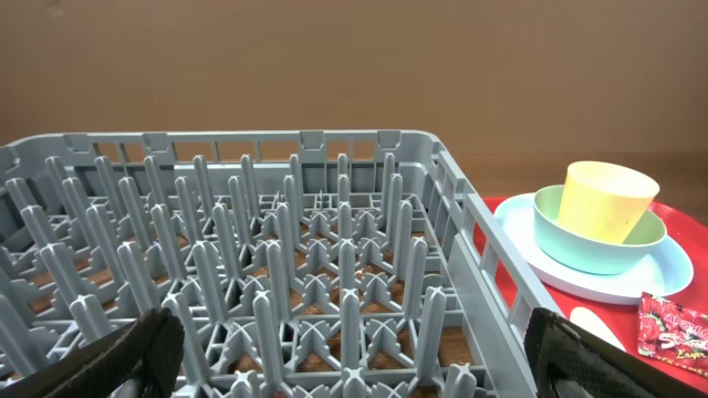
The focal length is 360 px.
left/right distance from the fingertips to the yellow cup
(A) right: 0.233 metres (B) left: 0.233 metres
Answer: A
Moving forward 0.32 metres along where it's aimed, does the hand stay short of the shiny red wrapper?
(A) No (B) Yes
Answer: A
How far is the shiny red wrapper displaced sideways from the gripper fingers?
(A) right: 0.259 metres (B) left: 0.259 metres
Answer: A
